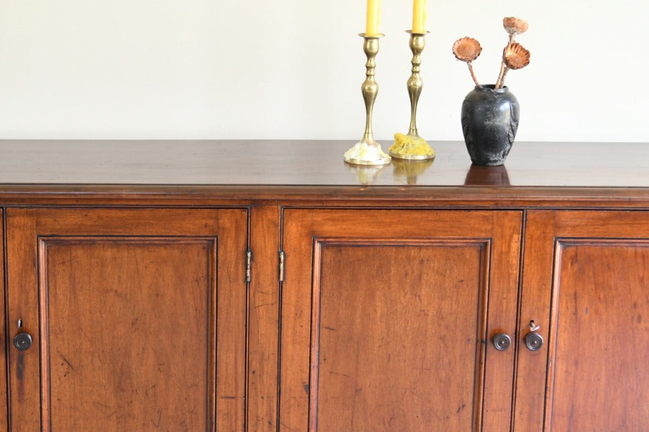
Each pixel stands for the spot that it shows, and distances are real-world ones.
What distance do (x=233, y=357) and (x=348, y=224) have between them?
0.37 metres

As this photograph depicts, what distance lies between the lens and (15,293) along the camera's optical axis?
94.8 inches

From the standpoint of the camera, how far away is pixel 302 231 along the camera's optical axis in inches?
95.2

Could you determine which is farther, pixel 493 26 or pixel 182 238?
pixel 493 26

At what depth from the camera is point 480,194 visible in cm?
241

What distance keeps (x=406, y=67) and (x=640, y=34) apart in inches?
22.4

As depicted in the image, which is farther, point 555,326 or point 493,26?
point 493,26

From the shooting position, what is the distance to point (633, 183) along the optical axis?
2.48 meters

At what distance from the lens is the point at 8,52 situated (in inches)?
113

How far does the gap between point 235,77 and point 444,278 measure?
81 centimetres

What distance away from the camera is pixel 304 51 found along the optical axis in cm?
294

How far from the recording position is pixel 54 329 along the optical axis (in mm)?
2438

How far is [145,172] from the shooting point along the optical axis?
2.50 metres

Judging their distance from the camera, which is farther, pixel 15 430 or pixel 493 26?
pixel 493 26

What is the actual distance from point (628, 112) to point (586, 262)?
67cm

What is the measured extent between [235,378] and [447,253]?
504 mm

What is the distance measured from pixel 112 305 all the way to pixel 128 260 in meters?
0.10

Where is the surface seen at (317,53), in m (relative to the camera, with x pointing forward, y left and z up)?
(2.94, 0.02, 0.39)

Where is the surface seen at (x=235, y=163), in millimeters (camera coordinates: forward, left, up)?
(2613, 194, 114)

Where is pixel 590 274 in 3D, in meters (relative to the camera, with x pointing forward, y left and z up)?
(2.48, -0.54, -0.12)

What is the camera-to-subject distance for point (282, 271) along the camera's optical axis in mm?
2436
